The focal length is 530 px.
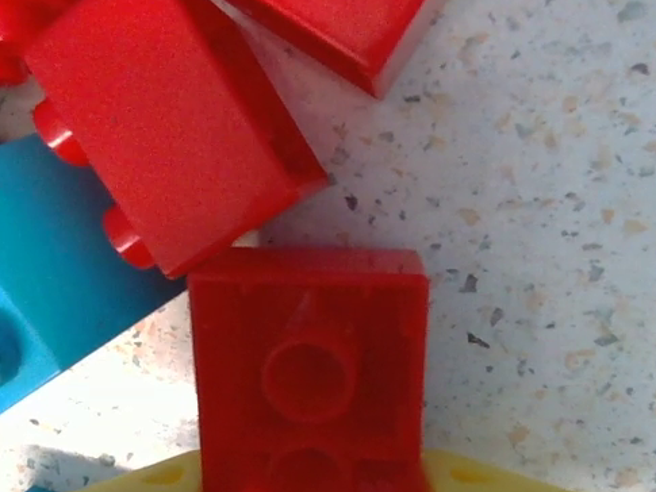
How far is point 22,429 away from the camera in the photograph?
10.6 cm

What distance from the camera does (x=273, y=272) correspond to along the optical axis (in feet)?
0.23

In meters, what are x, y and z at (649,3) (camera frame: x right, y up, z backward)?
(0.046, 0.035, -0.080)

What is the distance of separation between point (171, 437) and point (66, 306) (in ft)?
0.14

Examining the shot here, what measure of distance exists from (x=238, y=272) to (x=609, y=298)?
0.199ft

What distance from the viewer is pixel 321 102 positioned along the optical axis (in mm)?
88

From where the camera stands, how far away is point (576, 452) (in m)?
0.09

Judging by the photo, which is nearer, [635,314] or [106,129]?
[106,129]

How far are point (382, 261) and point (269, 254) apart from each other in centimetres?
1.7

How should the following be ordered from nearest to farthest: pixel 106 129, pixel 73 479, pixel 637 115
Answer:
pixel 106 129, pixel 637 115, pixel 73 479

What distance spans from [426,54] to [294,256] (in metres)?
0.04

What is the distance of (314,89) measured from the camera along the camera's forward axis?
0.09m

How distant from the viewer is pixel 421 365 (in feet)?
0.23

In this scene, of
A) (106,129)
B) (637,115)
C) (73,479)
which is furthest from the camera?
(73,479)

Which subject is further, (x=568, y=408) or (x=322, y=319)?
(x=568, y=408)

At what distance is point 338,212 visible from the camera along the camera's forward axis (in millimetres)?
91

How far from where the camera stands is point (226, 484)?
0.246 feet

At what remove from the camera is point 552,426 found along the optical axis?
0.302 feet

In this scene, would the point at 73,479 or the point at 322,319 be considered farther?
the point at 73,479

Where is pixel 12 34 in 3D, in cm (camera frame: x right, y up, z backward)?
(-3.9, 2.6, -6.5)

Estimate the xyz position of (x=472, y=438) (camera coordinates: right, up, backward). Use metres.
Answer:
(0.026, -0.035, -0.094)

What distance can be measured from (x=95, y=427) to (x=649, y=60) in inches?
4.61

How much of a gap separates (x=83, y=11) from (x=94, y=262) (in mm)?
34
